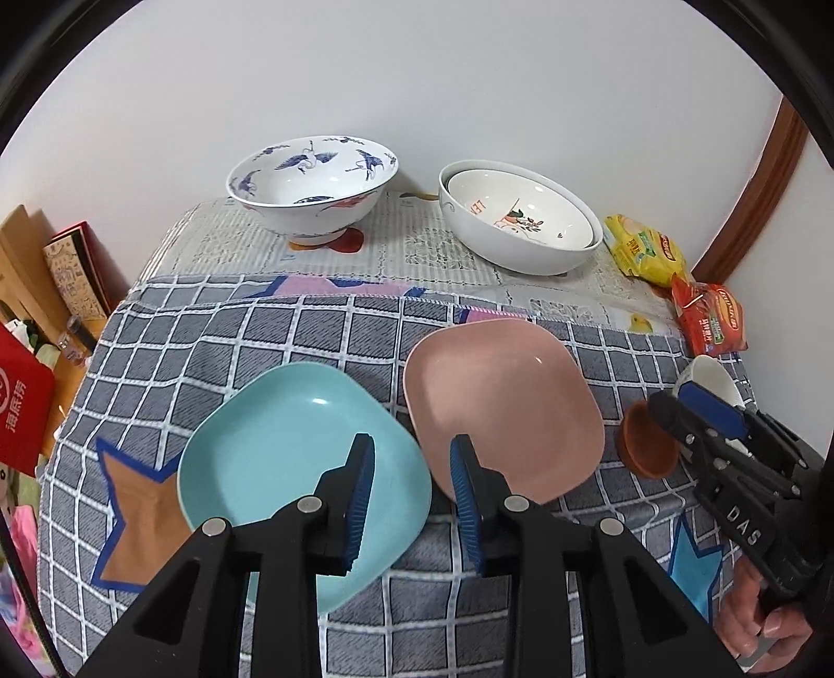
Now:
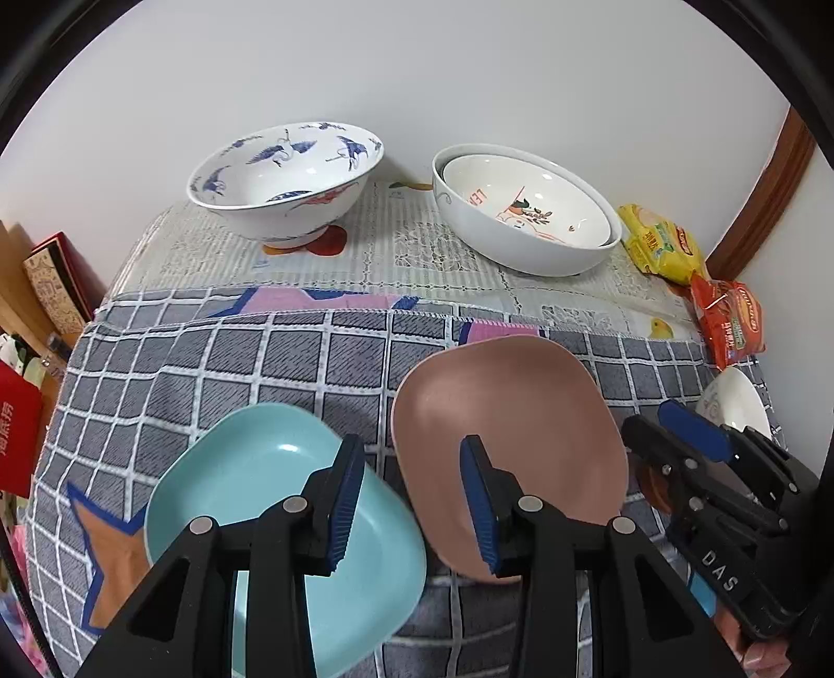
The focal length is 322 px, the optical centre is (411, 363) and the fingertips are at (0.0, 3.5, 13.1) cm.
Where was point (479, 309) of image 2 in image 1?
[476, 299]
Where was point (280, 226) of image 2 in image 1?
[309, 224]
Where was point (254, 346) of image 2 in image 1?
[287, 321]
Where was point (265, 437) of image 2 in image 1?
[297, 392]
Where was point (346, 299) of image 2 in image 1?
[365, 287]
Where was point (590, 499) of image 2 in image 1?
[571, 461]
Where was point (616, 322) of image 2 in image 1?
[597, 315]
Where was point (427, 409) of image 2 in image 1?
[432, 378]
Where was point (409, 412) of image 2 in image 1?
[417, 379]
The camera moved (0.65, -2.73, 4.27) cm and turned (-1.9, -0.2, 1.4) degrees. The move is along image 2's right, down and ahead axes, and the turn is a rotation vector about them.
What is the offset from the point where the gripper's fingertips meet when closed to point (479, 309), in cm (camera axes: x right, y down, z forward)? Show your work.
Match in image 1: (476, 299)
Lens distortion: small
Corrected for the turn = (476, 299) rotated by (1.9, 0.2, -1.4) degrees = (476, 286)
Parallax in y = 286 − 309 = -23 px
Pixels from centre = 286 − 363 = -77 px
Depth = (focal length × move down − pixels from centre × move ahead) ÷ parallax = (322 × (-2.73) − (-77) × 4.27) ÷ (-23) = (-879.06 − (-328.79)) ÷ (-23) = -550.27 ÷ (-23) = 23.9 cm
Right of the camera ≈ 5.2 cm
Down from the camera ≈ -4.1 cm
From the fingertips = (right, down, depth) − fingertips = (5.2, -4.1, 23.9) − (0.0, 3.5, 13.1) = (5.2, -7.6, 10.8) cm
Would closing now pinch that exact spot? no
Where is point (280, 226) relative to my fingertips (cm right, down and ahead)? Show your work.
Match in image 1: (309, 224)
Lens distortion: too large to triangulate
Depth ≈ 21.7 cm
Right of the camera ≈ -10.1 cm
Down from the camera ≈ -10.5 cm
From the fingertips = (right, down, depth) − fingertips = (-10.1, -10.5, 21.7) − (0.0, 3.5, 13.1) = (-10.1, -14.0, 8.6) cm
Would closing now pinch that exact spot? no
